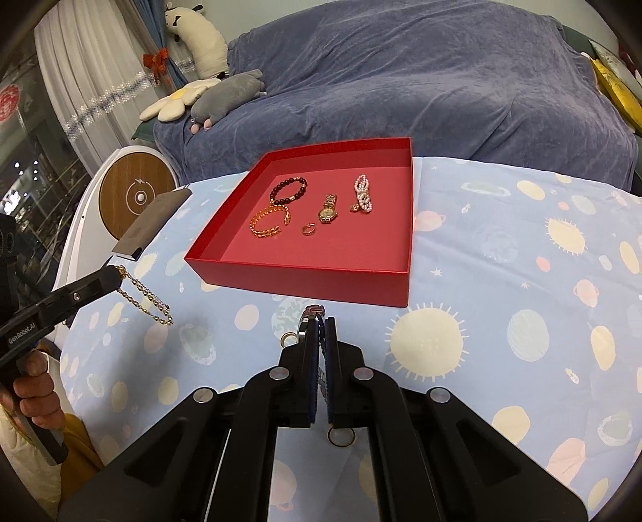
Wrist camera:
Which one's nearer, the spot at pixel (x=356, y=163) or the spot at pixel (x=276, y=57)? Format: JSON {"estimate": "spot at pixel (x=356, y=163)"}
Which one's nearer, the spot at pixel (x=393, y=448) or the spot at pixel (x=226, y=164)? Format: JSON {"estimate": "spot at pixel (x=393, y=448)"}
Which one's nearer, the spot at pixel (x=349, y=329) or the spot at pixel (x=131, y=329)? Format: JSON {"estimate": "spot at pixel (x=349, y=329)"}
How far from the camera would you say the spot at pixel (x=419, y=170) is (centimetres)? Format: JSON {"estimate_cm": 32.1}
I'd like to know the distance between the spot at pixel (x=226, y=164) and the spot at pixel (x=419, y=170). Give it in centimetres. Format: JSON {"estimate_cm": 90.3}
